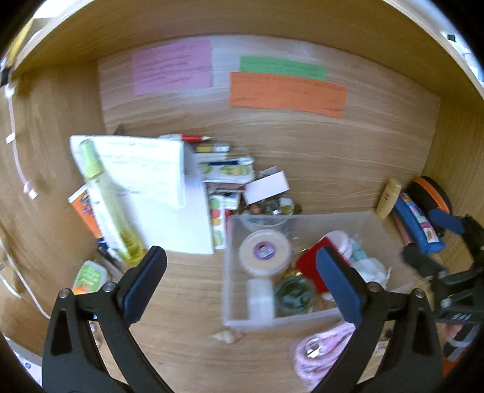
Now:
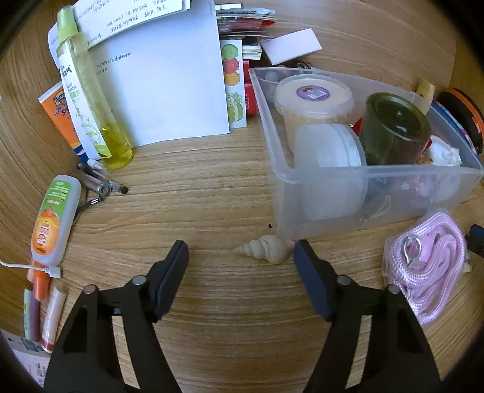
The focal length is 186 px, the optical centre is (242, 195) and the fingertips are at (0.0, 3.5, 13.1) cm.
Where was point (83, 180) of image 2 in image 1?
[108, 269]
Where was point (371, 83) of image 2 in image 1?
[322, 220]
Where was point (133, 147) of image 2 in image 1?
[143, 249]
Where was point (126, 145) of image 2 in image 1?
[138, 247]
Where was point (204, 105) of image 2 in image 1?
[196, 237]
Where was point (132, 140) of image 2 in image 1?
[143, 244]
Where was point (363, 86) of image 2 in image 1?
[313, 226]
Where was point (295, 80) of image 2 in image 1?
[256, 234]
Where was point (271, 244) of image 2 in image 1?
[227, 335]
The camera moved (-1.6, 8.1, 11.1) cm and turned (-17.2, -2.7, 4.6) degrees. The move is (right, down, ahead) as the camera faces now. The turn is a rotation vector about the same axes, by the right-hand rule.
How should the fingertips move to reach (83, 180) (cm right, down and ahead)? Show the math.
In image 1: (108, 269)
Lens distortion: too large to triangulate
Estimated depth ~ 16.7 cm
Right of the camera ~ -19.6 cm
Down from the camera ~ -1.9 cm
From the fingertips = (right, down, depth) - fingertips = (-19.6, -1.9, 16.7) - (0.0, 3.5, 13.1) = (-19.6, -5.4, 3.6) cm
Between the fingers? no
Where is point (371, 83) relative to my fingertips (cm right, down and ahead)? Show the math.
In image 1: (322, 220)
Lens distortion: too large to triangulate
Estimated depth ~ 15.7 cm
Right of the camera ~ 16.0 cm
Down from the camera ~ -14.0 cm
From the fingertips = (right, down, depth) - fingertips = (16.0, -14.0, 15.7) - (0.0, 3.5, 13.1) = (16.0, -17.5, 2.6) cm
Between the fingers? no
